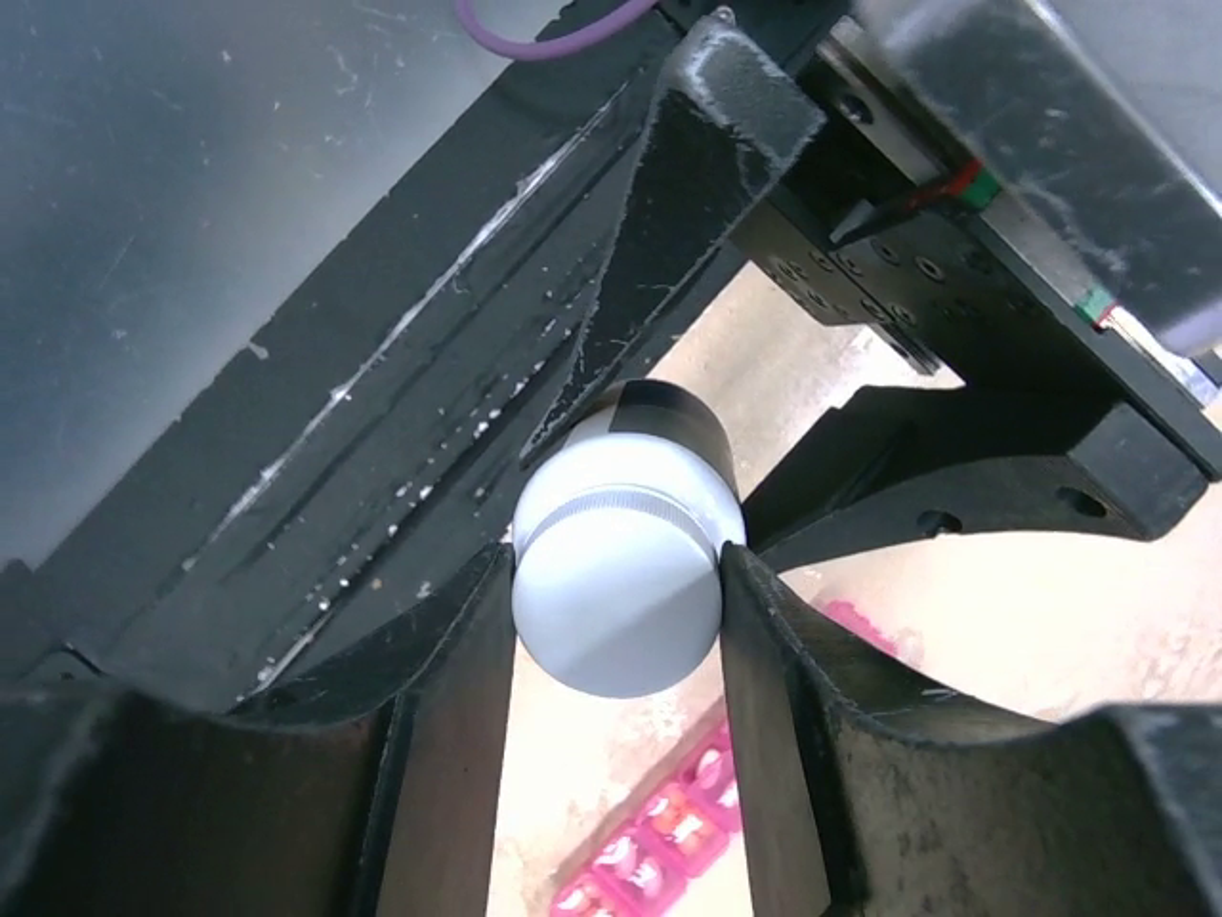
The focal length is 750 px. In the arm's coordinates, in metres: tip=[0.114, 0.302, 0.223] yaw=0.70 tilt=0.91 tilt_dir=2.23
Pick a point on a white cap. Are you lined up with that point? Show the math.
White cap: at (625, 520)
Going straight down, the gripper lands at: (619, 560)
Error right in the picture ≈ 0.000 m
Error up in the picture ≈ 0.009 m
Picture right, in the arm's axes = (cos(yaw), sin(yaw)) = (cos(0.70), sin(0.70)) = (0.765, 0.644)
Picture up, in the arm's axes = (-sin(yaw), cos(yaw)) = (-0.644, 0.765)
Move = error right · picture right + error up · picture up = 0.000 · (0.765, 0.644) + 0.009 · (-0.644, 0.765) = (-0.006, 0.007) m
Goal = tip + move = (0.114, 0.302) + (-0.006, 0.007) = (0.108, 0.309) m
Distance to move = √((-0.006)² + 0.007²) = 0.009 m
Lined up (within 0.02 m)? 0.009 < 0.02, so yes
